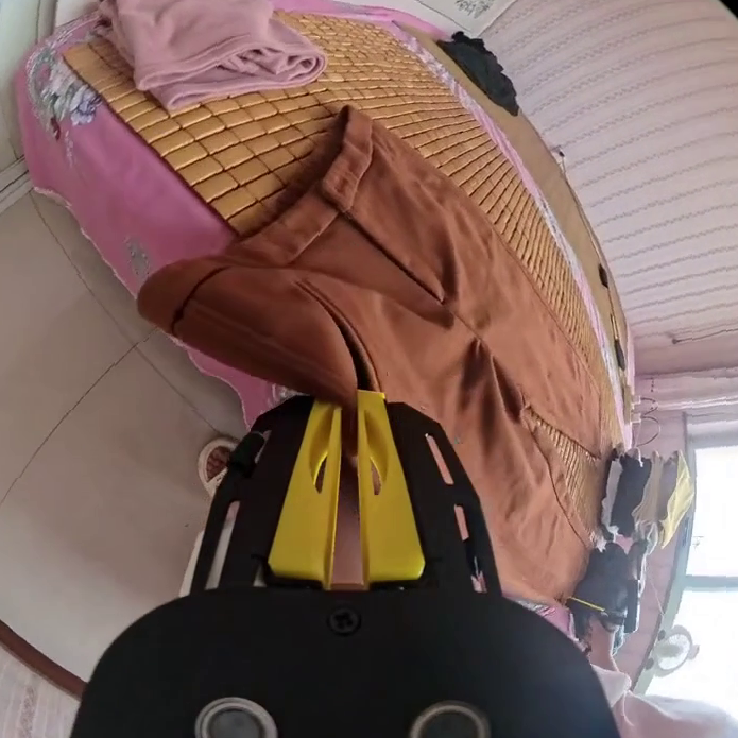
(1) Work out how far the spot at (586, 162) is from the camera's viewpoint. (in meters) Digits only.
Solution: 1.309
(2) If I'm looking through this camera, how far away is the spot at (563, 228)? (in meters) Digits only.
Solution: 0.978
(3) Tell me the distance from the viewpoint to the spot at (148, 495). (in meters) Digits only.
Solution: 0.547
